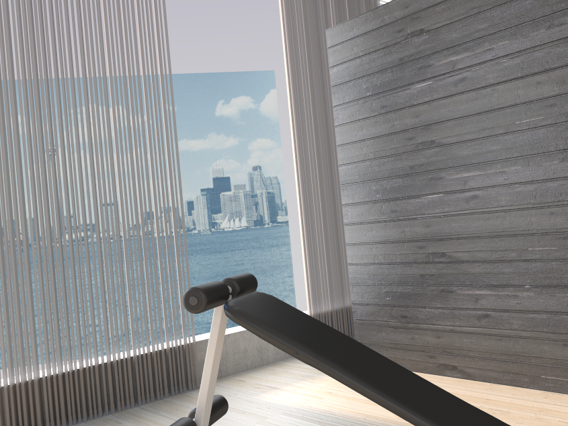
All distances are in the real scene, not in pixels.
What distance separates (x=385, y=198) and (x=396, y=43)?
35.3 inches

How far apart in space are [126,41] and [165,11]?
345mm

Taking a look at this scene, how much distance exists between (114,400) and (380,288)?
1636 mm

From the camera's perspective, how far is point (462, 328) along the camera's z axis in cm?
317

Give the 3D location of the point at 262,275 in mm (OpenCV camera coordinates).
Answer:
(-1185, 3483, 33077)

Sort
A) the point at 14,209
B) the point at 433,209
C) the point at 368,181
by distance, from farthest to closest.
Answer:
the point at 368,181 → the point at 433,209 → the point at 14,209

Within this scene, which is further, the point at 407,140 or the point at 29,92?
the point at 407,140

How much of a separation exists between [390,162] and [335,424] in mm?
1540

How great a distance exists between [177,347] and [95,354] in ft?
1.60

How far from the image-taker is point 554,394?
9.09 ft

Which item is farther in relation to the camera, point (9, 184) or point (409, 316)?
point (409, 316)

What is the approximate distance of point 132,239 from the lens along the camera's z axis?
105 ft

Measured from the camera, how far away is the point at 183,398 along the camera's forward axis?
11.1ft

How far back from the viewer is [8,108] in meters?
2.99

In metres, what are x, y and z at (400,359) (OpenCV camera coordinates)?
(0.69, 0.87, 3.50)

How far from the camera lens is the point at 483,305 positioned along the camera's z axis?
10.1ft

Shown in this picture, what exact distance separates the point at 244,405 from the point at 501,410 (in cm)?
127

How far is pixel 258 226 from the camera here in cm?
3315

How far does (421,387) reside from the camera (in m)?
1.86

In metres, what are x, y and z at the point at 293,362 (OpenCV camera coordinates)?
(0.06, 1.00, 3.98)

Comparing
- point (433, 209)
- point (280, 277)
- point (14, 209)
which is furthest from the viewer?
point (280, 277)

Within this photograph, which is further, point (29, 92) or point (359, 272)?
point (359, 272)

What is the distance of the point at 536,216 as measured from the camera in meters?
2.82
